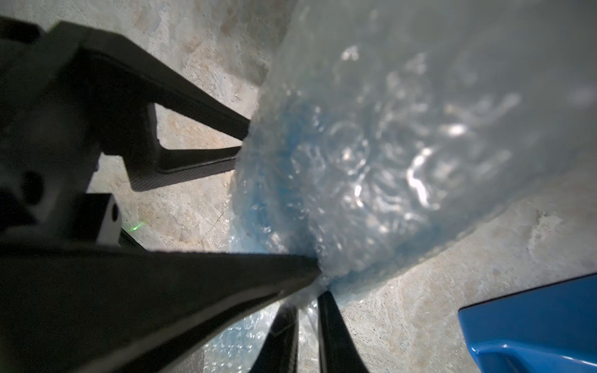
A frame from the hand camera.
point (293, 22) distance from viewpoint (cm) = 12.4
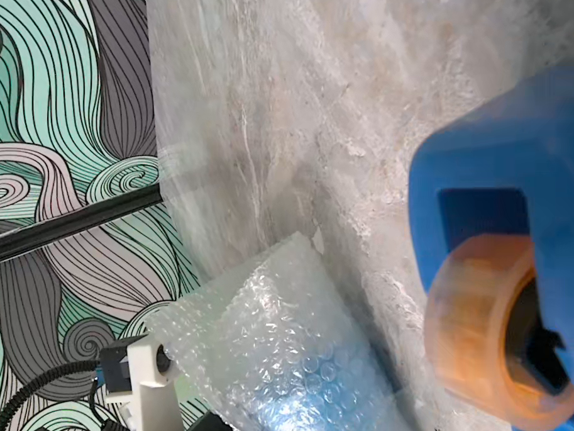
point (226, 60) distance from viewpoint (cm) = 31.8
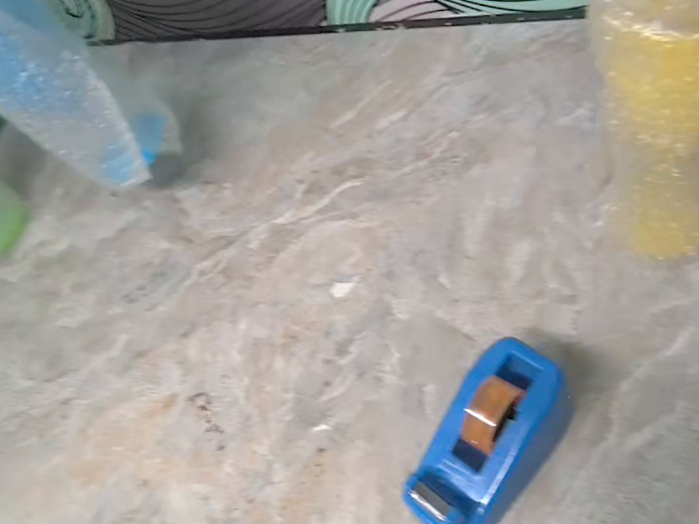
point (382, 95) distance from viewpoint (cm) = 58.6
